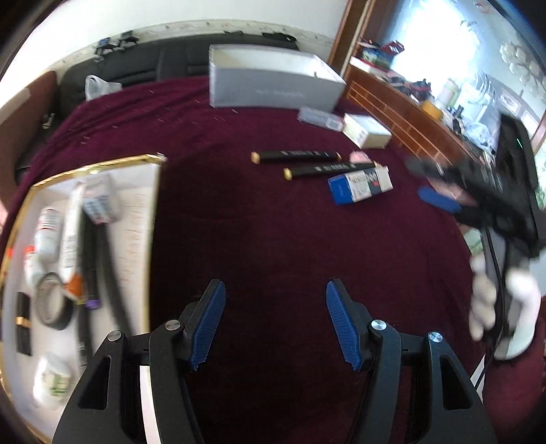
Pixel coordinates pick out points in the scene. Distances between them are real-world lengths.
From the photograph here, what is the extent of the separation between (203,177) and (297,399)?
254 mm

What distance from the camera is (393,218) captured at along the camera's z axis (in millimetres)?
275

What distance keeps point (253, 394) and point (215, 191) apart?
0.209m

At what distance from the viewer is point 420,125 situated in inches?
28.10

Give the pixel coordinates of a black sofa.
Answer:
(143, 68)

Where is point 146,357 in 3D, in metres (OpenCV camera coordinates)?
(-0.051, 0.050, 0.060)

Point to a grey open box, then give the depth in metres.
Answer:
(273,85), 0.339 metres

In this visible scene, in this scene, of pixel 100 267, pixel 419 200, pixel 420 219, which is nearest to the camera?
pixel 100 267

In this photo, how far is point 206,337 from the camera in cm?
7.9

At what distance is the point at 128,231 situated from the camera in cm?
17.8

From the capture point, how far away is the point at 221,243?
0.197 m

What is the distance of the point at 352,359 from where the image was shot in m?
0.067

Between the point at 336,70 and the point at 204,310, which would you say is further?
the point at 336,70

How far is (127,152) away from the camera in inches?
9.57

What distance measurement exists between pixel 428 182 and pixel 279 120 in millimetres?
361

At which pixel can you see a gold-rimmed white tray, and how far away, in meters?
[150,219], 0.174 meters

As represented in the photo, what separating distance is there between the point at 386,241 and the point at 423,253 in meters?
0.075

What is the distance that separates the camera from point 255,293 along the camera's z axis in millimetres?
177

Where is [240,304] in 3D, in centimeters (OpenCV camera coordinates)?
(-2.9, 6.2, 16.8)

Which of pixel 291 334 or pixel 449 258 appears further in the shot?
pixel 449 258
